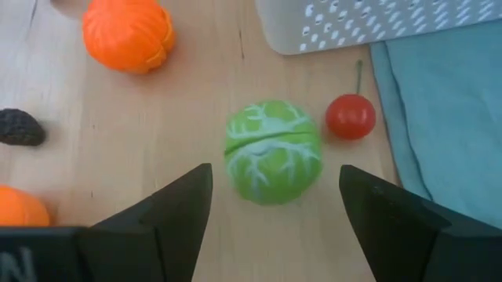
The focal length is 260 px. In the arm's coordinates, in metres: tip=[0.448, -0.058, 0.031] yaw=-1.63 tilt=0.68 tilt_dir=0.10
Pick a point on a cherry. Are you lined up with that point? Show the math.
Cherry: pixel (351, 117)
Spot straight below the gripper: (275, 181)
Offset right in the image ≈ 0.040 m
Offset up in the image ≈ 0.035 m
Image right, in the arm's axes = (cos(yaw), sin(yaw)) = (cos(-1.63), sin(-1.63)) = (-0.059, -0.998)
Image up, in the arm's axes = (-sin(yaw), cos(yaw)) = (0.998, -0.059)
Move = offset right * image right + offset up * image up = 0.040 * (-0.059, -0.998) + 0.035 * (0.998, -0.059) = (0.033, -0.042) m
Goal = tip + move = (0.448, -0.058) + (0.033, -0.042) = (0.481, -0.100) m
Length of the move = sqrt(0.033^2 + (-0.042)^2) = 0.053 m
Lined up (within 0.02 m)? 0.053 >= 0.02, so no
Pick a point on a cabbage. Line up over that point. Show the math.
Cabbage: pixel (273, 150)
Spot straight below the gripper: (275, 181)
Offset right in the image ≈ -0.001 m
Offset up in the image ≈ 0.012 m
Image right, in the arm's axes = (cos(yaw), sin(yaw)) = (cos(-1.63), sin(-1.63)) = (-0.059, -0.998)
Image up, in the arm's axes = (-sin(yaw), cos(yaw)) = (0.998, -0.059)
Move = offset right * image right + offset up * image up = -0.001 * (-0.059, -0.998) + 0.012 * (0.998, -0.059) = (0.012, 0.000) m
Goal = tip + move = (0.448, -0.058) + (0.012, 0.000) = (0.460, -0.058) m
Length of the move = sqrt(0.012^2 + 0.000^2) = 0.012 m
Lined up to begin with (within 0.02 m)? 0.012 < 0.02, so yes
